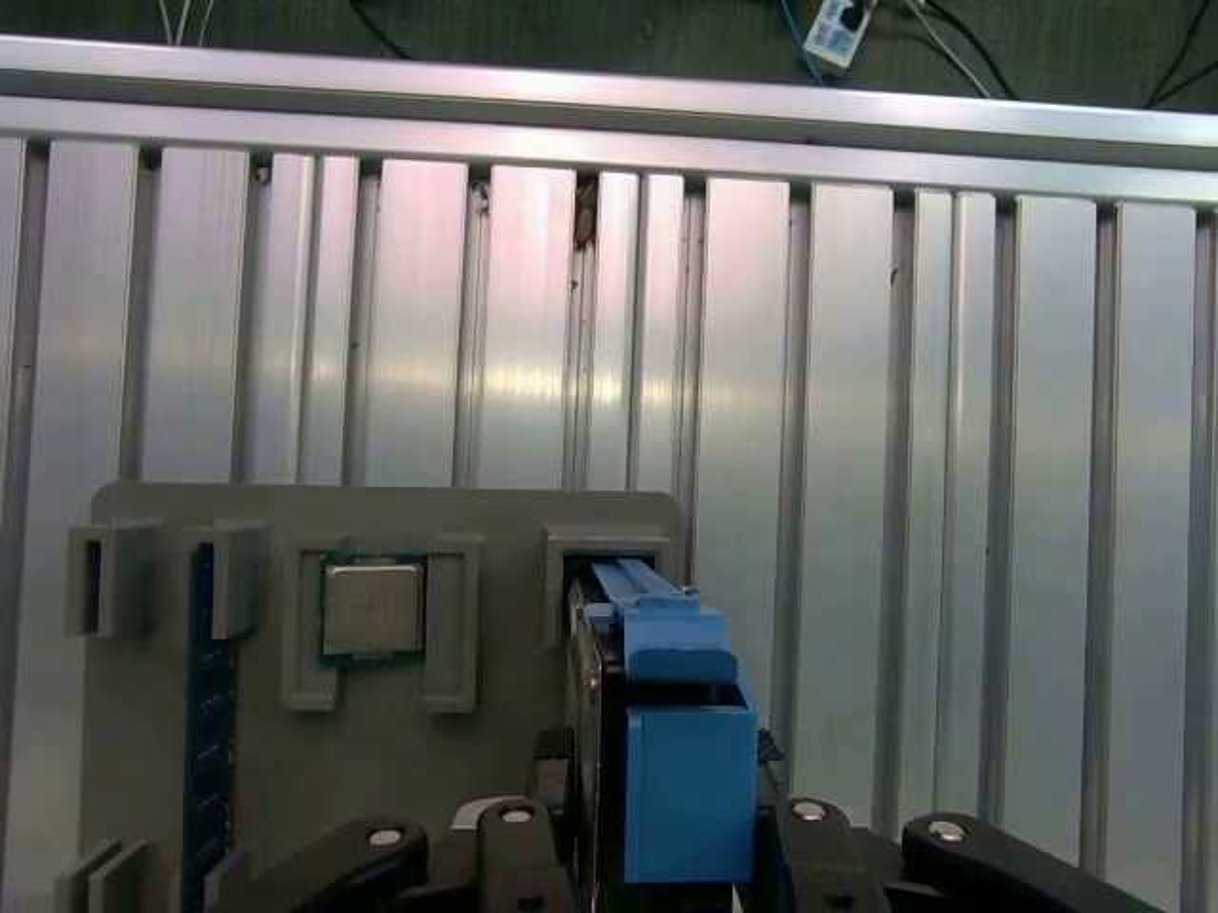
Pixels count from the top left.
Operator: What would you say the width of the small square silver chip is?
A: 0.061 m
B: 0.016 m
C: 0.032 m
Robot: C
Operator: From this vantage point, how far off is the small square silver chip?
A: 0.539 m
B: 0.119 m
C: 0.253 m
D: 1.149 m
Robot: C
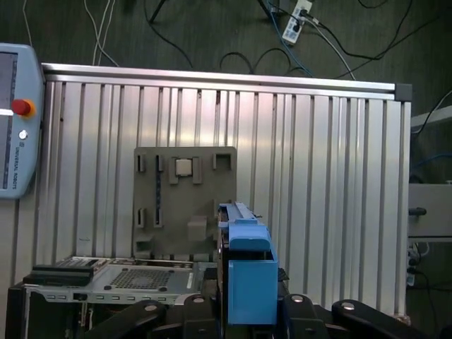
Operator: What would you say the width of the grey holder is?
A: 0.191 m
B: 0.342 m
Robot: A
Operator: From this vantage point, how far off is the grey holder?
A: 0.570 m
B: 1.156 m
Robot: A
